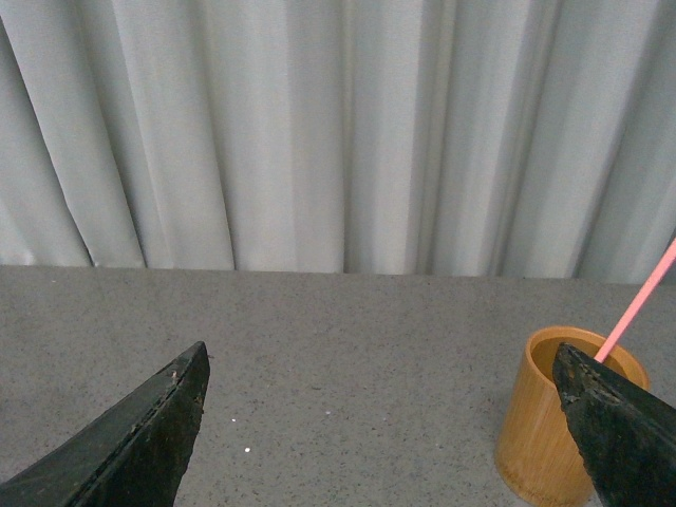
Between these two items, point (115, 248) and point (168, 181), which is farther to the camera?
point (115, 248)

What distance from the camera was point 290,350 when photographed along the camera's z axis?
50.4 cm

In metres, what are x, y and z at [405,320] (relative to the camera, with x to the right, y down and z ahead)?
(0.088, 0.082, 0.552)

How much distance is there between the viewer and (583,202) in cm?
58.1

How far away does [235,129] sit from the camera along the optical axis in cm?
56.7

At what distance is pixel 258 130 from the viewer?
55.4 cm

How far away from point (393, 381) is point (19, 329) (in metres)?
0.483

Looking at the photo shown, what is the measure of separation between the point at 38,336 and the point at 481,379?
1.783 feet

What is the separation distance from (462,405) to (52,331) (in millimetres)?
510

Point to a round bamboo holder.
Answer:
(544, 423)

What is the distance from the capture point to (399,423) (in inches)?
16.36

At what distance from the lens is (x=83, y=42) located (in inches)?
20.32

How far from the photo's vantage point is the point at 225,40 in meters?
0.515

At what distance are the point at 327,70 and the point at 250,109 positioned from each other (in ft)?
0.371

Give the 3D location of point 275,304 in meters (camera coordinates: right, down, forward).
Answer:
(-0.087, 0.064, 0.582)

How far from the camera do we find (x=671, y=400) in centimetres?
43.8

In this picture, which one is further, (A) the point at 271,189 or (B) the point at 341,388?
(A) the point at 271,189

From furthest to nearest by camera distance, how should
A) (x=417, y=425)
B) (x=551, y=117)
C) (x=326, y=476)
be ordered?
(x=551, y=117), (x=417, y=425), (x=326, y=476)
